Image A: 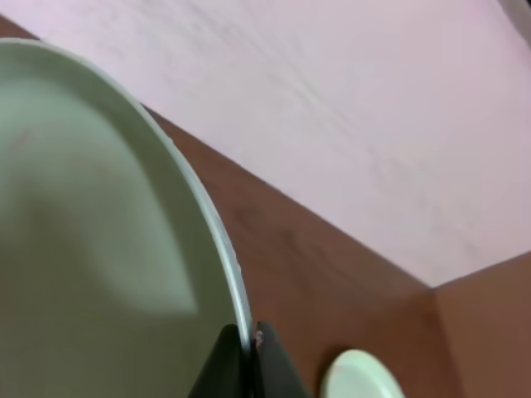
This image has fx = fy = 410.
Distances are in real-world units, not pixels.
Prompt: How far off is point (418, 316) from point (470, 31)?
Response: ~20.7 in.

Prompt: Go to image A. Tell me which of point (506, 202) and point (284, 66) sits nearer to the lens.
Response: Point (284, 66).

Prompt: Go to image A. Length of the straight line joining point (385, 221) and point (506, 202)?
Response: ~7.9 in.

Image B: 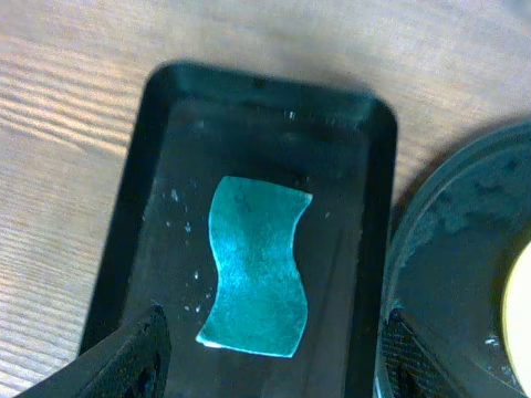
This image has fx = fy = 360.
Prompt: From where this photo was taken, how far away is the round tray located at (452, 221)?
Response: ~11.2 in.

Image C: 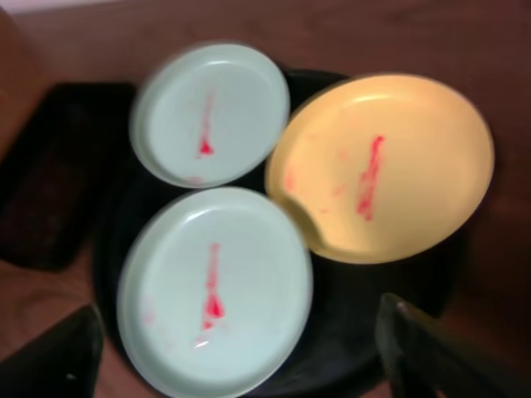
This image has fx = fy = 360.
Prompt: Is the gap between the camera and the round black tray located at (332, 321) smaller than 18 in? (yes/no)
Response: Yes.

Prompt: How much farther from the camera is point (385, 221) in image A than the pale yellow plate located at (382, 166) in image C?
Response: 15.6 in.

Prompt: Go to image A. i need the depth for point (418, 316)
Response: ~31.4 in.

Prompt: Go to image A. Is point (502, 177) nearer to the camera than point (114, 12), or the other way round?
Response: Point (114, 12).

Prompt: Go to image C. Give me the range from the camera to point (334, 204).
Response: ~13.3 in.

